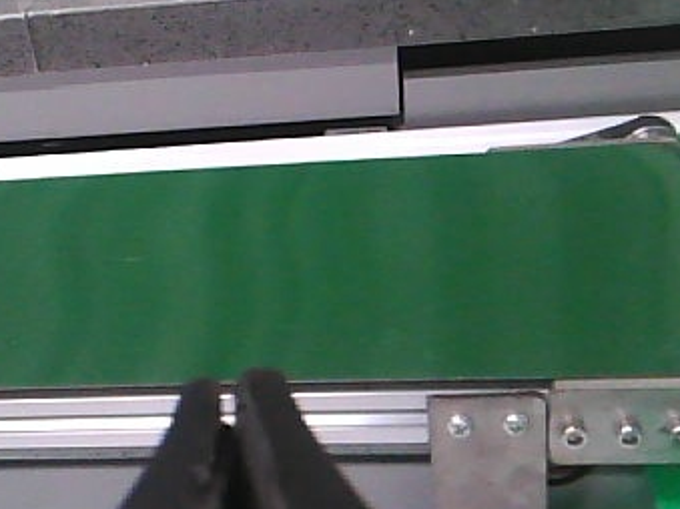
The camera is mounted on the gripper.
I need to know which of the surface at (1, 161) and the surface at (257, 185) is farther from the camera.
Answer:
The surface at (1, 161).
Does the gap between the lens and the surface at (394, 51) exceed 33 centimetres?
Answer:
Yes.
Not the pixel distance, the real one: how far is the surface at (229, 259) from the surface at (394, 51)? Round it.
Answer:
27 centimetres.
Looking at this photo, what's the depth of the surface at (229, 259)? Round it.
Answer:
37 centimetres.
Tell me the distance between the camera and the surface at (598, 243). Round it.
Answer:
36 centimetres.
